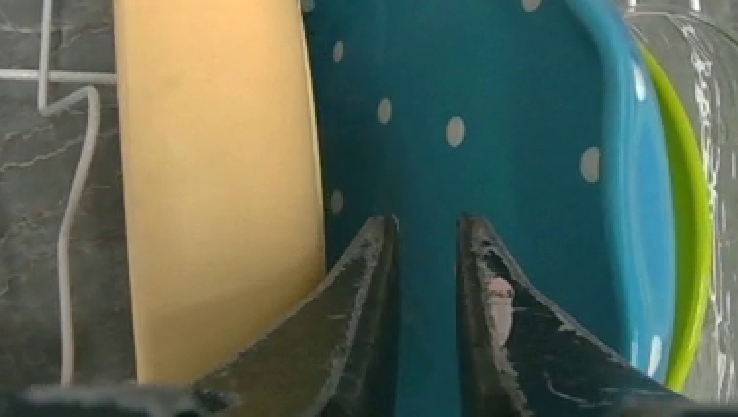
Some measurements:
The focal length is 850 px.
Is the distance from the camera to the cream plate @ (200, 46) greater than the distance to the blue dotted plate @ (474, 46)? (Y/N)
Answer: N.
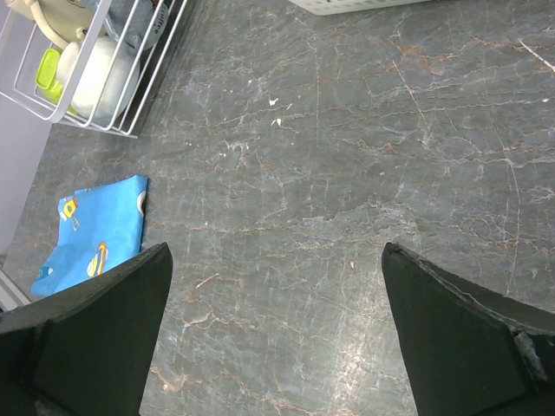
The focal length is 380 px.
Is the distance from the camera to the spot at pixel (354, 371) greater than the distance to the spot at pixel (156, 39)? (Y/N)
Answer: N.
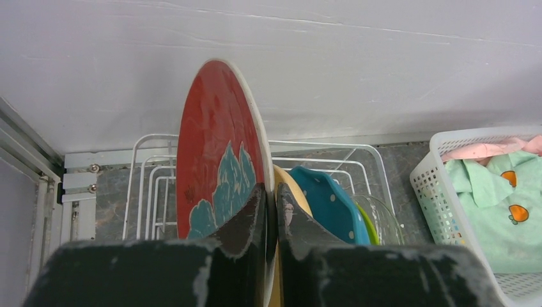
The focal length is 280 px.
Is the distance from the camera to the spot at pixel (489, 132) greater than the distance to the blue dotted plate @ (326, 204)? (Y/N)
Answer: Y.
